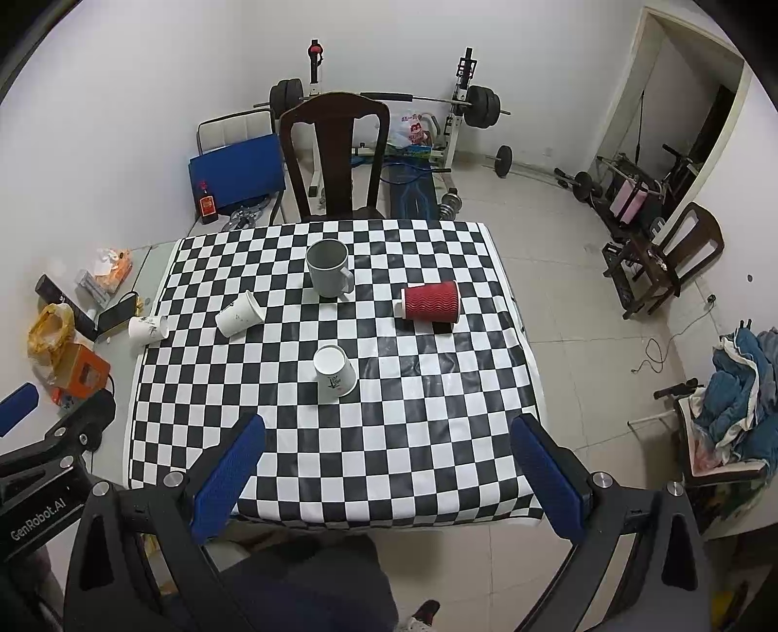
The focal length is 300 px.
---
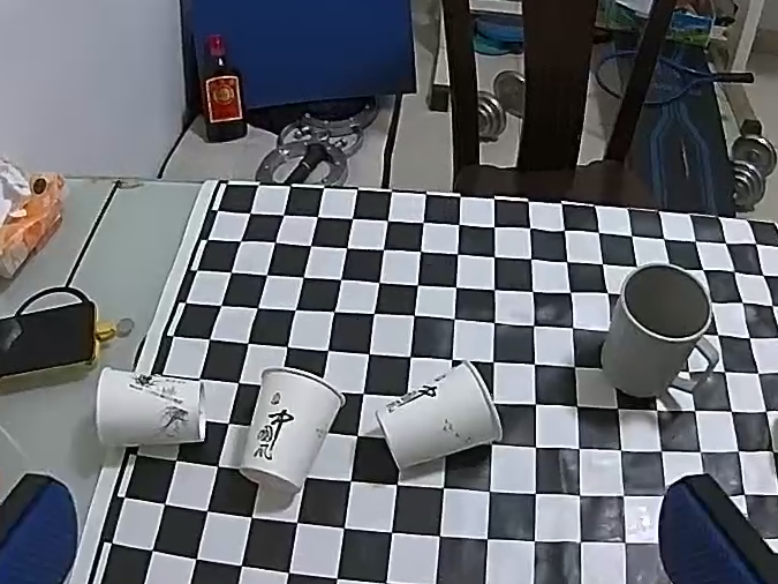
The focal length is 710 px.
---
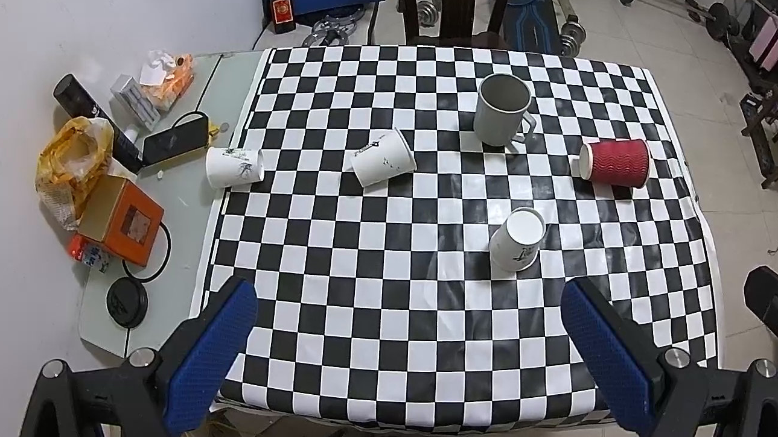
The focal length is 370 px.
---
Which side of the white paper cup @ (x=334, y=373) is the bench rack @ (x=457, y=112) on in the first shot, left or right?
right
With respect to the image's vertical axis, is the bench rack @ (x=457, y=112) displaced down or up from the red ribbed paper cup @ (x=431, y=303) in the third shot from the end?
up
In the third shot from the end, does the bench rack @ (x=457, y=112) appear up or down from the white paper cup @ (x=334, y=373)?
up
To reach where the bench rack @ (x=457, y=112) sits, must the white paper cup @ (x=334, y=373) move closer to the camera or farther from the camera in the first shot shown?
farther
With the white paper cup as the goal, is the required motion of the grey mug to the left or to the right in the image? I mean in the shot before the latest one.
left
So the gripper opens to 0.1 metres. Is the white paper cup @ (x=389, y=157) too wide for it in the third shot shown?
no
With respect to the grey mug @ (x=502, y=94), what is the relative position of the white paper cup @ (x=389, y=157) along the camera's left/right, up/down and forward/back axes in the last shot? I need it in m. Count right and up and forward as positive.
[-0.180, -0.104, -0.046]
